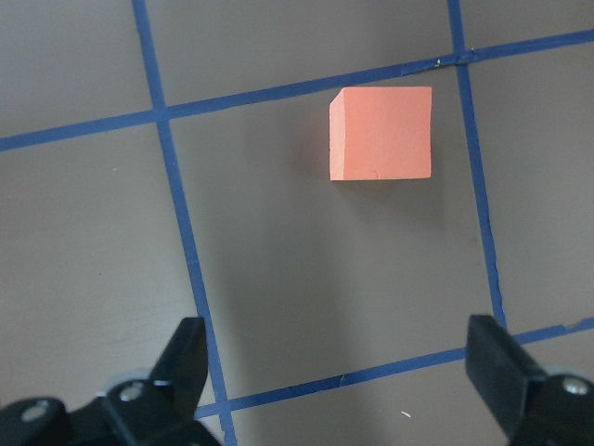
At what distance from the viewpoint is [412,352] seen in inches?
14.68

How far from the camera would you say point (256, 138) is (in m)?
0.351

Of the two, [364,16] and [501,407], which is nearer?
[501,407]

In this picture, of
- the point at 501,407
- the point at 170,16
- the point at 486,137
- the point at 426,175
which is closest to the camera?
the point at 501,407

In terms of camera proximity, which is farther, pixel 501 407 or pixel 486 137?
pixel 486 137

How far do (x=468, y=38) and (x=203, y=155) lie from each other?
237 millimetres

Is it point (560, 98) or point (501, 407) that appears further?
point (560, 98)

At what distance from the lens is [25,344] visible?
0.351m

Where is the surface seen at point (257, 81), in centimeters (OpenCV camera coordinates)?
(-3.8, -11.2, 34.8)

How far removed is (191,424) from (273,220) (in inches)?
10.94

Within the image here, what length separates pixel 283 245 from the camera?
359 mm

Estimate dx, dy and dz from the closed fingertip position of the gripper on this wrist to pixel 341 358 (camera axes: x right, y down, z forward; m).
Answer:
(0.019, 0.077, 0.210)

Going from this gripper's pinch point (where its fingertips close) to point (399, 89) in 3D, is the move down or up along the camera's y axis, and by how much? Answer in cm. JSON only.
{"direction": "up", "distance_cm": 12.9}

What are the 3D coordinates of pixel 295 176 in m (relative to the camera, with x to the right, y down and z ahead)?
(-0.007, -0.037, 0.356)

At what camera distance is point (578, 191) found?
372 millimetres

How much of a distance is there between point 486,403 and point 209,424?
29.7 cm

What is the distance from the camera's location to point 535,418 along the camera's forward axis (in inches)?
3.36

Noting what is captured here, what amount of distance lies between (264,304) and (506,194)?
0.225 metres

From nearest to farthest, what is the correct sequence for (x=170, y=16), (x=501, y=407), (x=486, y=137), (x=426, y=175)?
(x=501, y=407), (x=426, y=175), (x=170, y=16), (x=486, y=137)

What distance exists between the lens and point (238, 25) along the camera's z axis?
34.4 cm

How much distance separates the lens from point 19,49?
0.335 meters

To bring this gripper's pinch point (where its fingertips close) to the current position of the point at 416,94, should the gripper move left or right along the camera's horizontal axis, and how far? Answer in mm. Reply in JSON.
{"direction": "right", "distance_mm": 65}

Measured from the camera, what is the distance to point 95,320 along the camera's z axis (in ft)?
1.159

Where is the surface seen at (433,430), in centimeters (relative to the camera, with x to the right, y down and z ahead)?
(11.3, 18.3, 37.9)

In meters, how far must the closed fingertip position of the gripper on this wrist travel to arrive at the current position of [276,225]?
0.205

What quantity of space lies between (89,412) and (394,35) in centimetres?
34.2

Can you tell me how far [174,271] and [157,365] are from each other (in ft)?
0.823
